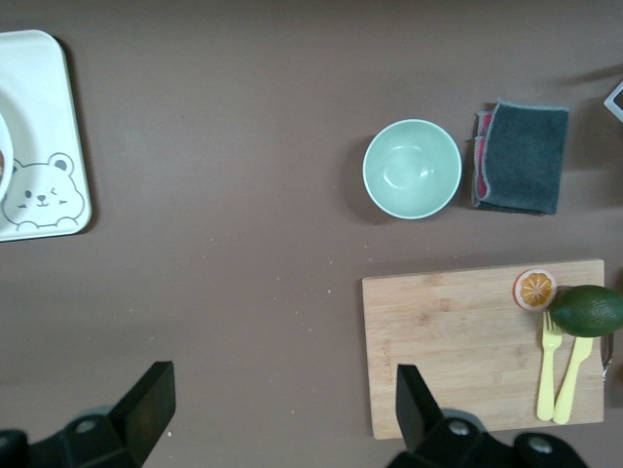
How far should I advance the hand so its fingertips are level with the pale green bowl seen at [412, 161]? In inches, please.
Still 14 in.

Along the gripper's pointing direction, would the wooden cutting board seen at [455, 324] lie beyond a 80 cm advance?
no

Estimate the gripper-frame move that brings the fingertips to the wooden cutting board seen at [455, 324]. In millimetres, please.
Go 210 mm right, 104 mm down and 346 mm forward.

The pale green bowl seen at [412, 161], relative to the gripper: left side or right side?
Hmm, right.

